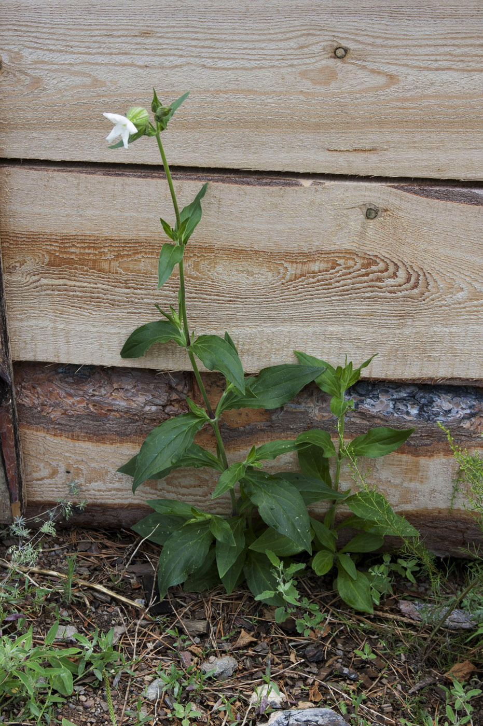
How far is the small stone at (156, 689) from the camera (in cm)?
131.8
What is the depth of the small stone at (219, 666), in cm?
134.4
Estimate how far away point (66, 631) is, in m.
1.36
